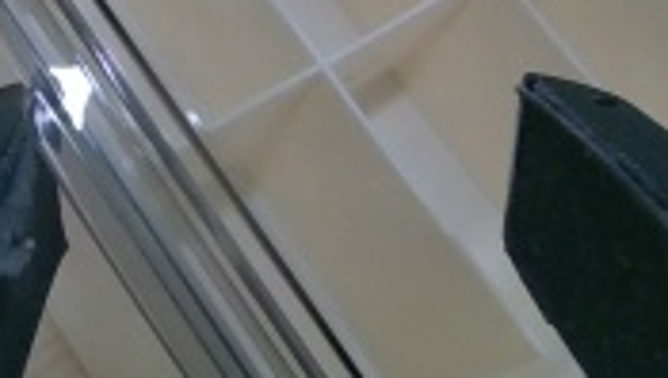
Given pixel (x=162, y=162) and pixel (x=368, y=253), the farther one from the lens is pixel (x=368, y=253).
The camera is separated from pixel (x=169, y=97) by 8.6 cm.
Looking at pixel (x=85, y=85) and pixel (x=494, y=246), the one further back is pixel (x=494, y=246).
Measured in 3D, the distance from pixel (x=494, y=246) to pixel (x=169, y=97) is 14.5 cm.
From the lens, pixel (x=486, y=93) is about 20.7 cm away.
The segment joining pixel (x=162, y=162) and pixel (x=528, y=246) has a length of 4.2 cm.
